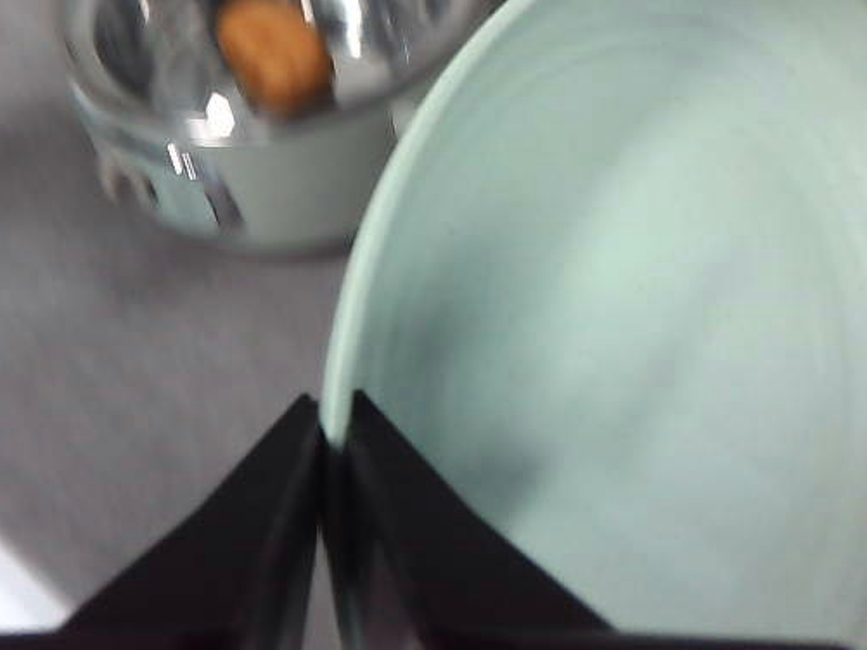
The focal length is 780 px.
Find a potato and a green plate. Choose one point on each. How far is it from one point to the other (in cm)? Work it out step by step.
Potato: at (274, 52), depth: about 44.1 cm
Green plate: at (627, 322), depth: about 17.1 cm
Gap across the image: about 15.5 cm
Depth gap = 44.1 - 17.1 = 27.0 cm
Total distance = sqrt(gap across the image^2 + depth gap^2) = sqrt(15.5^2 + 27.0^2) = 31.1 cm
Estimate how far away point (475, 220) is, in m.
0.149
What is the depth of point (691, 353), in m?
0.175
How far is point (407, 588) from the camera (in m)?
0.072
